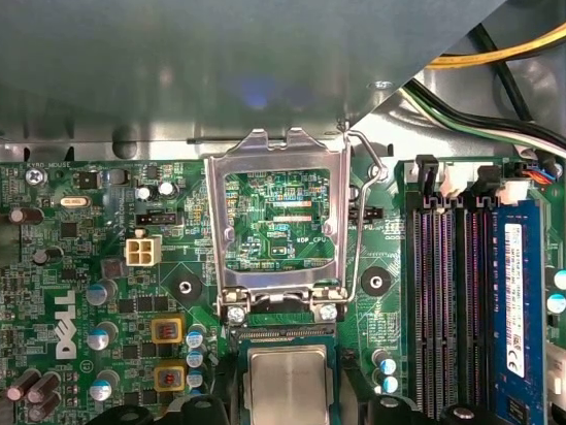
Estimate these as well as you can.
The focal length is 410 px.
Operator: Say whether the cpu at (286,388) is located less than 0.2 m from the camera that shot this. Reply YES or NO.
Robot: YES
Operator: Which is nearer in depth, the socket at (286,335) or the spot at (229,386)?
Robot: the spot at (229,386)
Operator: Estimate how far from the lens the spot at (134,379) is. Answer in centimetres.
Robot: 15.6 cm
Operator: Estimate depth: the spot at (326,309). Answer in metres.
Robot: 0.159 m
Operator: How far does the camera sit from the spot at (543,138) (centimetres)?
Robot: 16.0 cm
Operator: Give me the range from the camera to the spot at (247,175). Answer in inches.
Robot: 6.3 in
